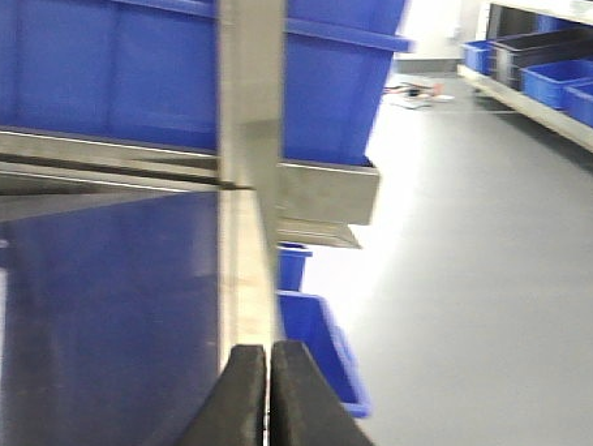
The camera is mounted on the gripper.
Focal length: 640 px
### Give me the range from the camera to point (527, 437). Report lengths in cm.
~147.7 cm

### Distance from camera to point (557, 248) minus distance to point (252, 352): what is it? Report lengths in cm.
~227.5 cm

### Could you estimate how far point (283, 20) is from the camera? Report lengths in cm.
~62.9 cm

### how far away is point (200, 341) from the camera in this shot
Report lengths in cm.
~40.8 cm

